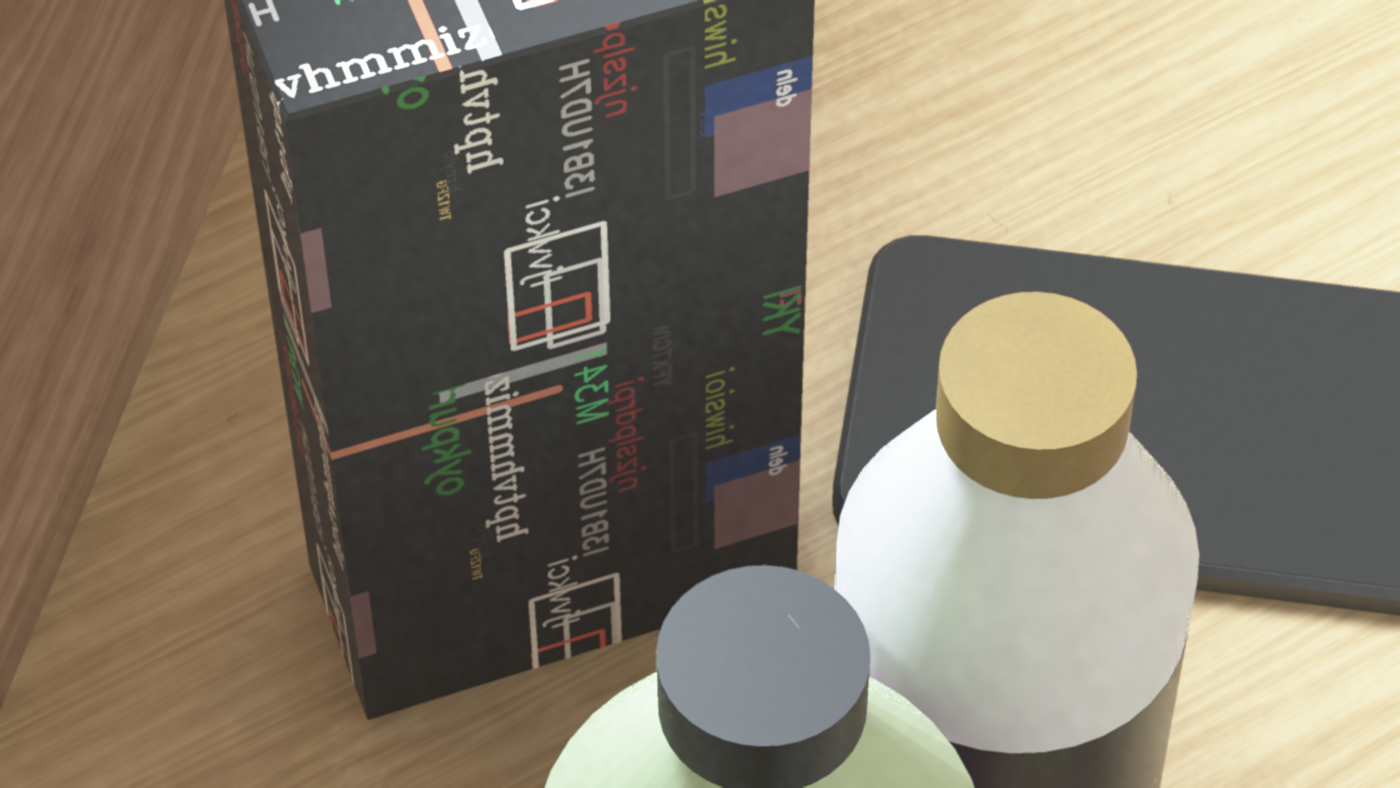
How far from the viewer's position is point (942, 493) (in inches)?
23.44

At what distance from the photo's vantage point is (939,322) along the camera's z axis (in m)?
0.78

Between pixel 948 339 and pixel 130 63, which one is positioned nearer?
pixel 948 339

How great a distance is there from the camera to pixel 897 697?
23.09 inches

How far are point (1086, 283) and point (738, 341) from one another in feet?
0.42

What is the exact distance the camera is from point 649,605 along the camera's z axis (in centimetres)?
73.3

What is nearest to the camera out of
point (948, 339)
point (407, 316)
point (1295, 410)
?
point (948, 339)

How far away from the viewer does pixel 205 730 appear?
729 mm

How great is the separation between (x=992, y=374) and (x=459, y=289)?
10.2 centimetres

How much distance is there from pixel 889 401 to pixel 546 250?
14.5 centimetres

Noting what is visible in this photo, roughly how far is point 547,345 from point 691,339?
0.093ft

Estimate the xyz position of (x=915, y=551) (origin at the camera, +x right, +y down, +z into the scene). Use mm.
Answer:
(34, 25, 601)

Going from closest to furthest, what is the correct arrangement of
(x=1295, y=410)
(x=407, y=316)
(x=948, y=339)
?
(x=948, y=339)
(x=407, y=316)
(x=1295, y=410)

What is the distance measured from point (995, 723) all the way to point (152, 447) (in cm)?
22.8

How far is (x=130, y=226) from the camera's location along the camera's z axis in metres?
0.78

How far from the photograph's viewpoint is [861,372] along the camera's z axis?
769 mm

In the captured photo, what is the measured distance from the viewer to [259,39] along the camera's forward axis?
1.964 feet

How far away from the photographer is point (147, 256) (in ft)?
2.55

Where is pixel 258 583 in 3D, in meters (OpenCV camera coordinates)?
(-0.086, 0.037, 0.749)

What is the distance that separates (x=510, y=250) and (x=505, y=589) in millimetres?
98

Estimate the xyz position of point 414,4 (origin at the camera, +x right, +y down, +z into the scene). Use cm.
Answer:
(-4.5, -6.1, 60.3)

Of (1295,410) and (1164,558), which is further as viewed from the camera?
(1295,410)

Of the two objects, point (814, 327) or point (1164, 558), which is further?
point (814, 327)
